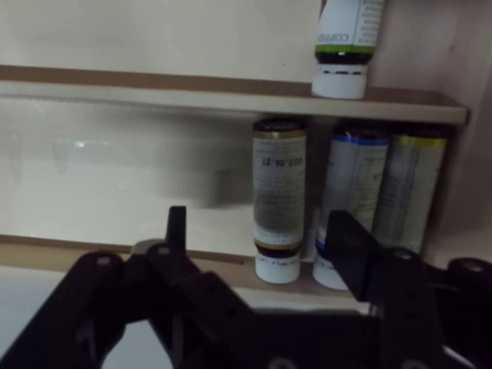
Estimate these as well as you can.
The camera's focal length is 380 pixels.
[INFO] the gold-banded bottle @ (279, 190)_width: 2.4 cm.
[INFO] the gold-banded bottle @ (279, 190) length estimate: 8.1 cm.
[INFO] Euclidean the blue-banded bottle @ (354, 171)–the yellow-banded bottle @ (414, 185): 2.7 cm.
